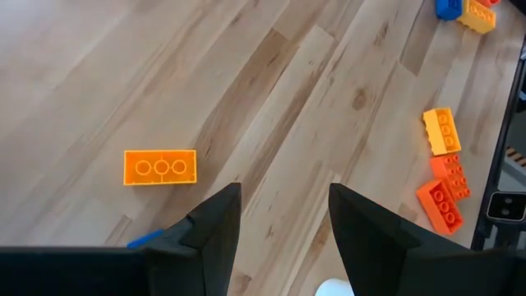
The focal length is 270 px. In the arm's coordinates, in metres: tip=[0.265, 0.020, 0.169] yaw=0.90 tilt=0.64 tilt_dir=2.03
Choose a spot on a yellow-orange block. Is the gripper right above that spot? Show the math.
Yellow-orange block: pixel (154, 167)
Spot straight below the gripper: (223, 205)
Gap right in the picture: about -0.068 m
Gap up in the picture: about 0.034 m
Picture right, in the arm's axes = (cos(yaw), sin(yaw)) = (cos(0.90), sin(0.90)) = (0.622, 0.783)
Picture up, in the arm's axes = (-sin(yaw), cos(yaw)) = (-0.783, 0.622)
Move = gap right * picture right + gap up * picture up = -0.068 * (0.622, 0.783) + 0.034 * (-0.783, 0.622) = (-0.069, -0.032) m
Target = tip + move = (0.265, 0.020) + (-0.069, -0.032) = (0.196, -0.012) m
Distance to move = sqrt((-0.069)^2 + (-0.032)^2) = 0.076 m
Lined up (within 0.02 m)? 0.076 >= 0.02, so no
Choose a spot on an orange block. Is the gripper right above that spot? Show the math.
Orange block: pixel (437, 201)
Spot straight below the gripper: (223, 205)
Gap right in the picture: about 0.281 m
Gap up in the picture: about 0.006 m
Picture right, in the arm's axes = (cos(yaw), sin(yaw)) = (cos(0.90), sin(0.90)) = (0.622, 0.783)
Picture up, in the arm's axes = (-sin(yaw), cos(yaw)) = (-0.783, 0.622)
Move = gap right * picture right + gap up * picture up = 0.281 * (0.622, 0.783) + 0.006 * (-0.783, 0.622) = (0.170, 0.224) m
Target = tip + move = (0.265, 0.020) + (0.170, 0.224) = (0.435, 0.244) m
Distance to move = sqrt(0.170^2 + 0.224^2) = 0.281 m
Lined up (within 0.02 m)? 0.281 >= 0.02, so no
